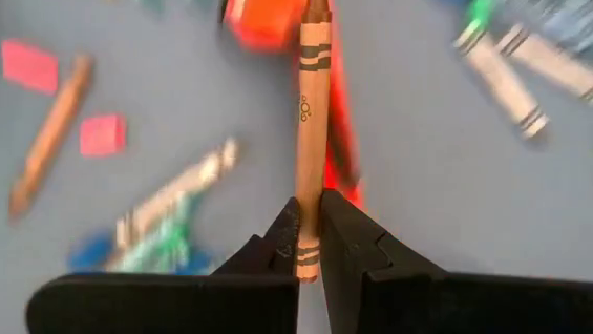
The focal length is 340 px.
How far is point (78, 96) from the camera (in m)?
0.186
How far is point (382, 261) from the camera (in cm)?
6.3
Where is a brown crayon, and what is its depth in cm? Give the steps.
Position in the image: (47, 141)
Edge pixels: (10, 216), (90, 57)
Size in pixels = sqrt((90 - 10)^2 + (216 - 57)^2) = 178 px
Real size: about 9.7 cm
Depth = focal length * real size / size in pixels = 340 * 9.7 / 178 = 18.5 cm
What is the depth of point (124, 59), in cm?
19.0
